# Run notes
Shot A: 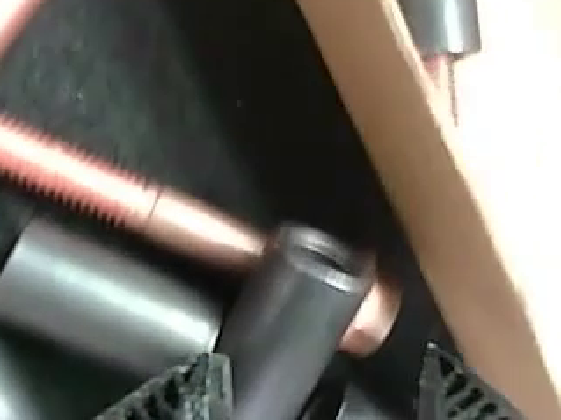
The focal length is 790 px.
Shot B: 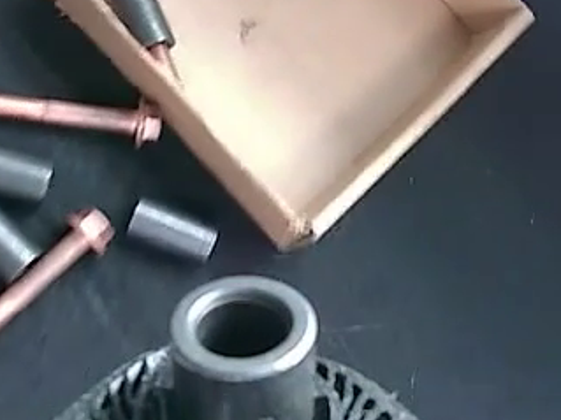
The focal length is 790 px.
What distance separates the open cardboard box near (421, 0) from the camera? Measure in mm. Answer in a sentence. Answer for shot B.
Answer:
The open cardboard box near (421, 0) appears at a camera distance of 387 mm.
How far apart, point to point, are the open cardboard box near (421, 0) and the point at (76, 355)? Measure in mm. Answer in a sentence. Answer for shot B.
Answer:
The open cardboard box near (421, 0) and the point at (76, 355) are 230 mm apart.
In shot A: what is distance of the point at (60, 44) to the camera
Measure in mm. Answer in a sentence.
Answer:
The depth of the point at (60, 44) is 130 mm.
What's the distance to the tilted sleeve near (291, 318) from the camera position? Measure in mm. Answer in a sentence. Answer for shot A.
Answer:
The estimated depth of the tilted sleeve near (291, 318) from the camera is 116 mm.
